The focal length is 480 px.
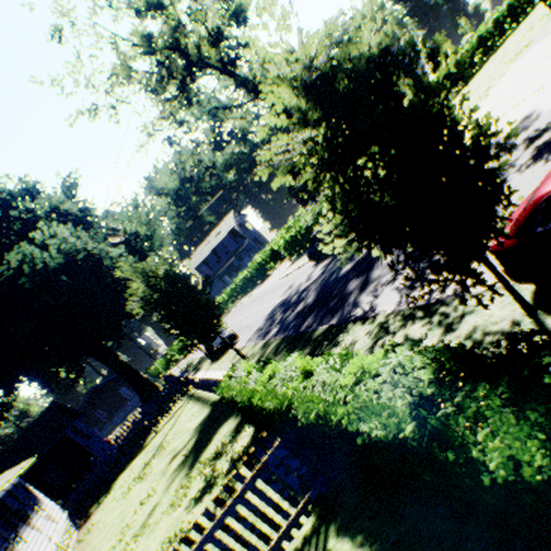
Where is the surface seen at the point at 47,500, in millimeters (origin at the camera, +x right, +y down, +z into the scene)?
(-12914, 12946, 27082)

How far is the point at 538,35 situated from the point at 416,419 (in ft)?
115

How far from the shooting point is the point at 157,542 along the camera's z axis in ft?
44.3

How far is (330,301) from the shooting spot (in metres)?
19.9

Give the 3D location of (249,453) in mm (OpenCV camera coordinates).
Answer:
(-708, 5006, 12942)

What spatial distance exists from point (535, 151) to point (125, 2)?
26.2m

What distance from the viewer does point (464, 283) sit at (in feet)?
21.2

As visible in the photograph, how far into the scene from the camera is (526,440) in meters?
3.11

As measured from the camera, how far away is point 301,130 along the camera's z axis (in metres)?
6.65

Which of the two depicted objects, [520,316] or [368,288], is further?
[368,288]

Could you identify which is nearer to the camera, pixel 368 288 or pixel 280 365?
pixel 280 365

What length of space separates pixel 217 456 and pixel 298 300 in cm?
1258

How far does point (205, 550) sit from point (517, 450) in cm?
585

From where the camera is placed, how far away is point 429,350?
5090 mm

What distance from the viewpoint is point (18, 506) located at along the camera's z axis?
23.6 metres

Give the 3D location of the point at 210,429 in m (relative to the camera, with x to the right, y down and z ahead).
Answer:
(-2.65, 6.45, 19.46)

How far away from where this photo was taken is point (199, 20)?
101 feet

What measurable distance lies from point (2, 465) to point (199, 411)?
809 inches

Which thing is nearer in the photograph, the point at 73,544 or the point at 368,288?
the point at 368,288

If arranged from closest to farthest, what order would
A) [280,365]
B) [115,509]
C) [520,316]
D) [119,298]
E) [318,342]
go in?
1. [520,316]
2. [280,365]
3. [318,342]
4. [115,509]
5. [119,298]

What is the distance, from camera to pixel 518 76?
25524mm

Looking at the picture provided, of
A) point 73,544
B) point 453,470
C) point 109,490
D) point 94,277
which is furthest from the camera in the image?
point 94,277

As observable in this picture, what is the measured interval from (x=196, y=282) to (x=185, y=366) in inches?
1199
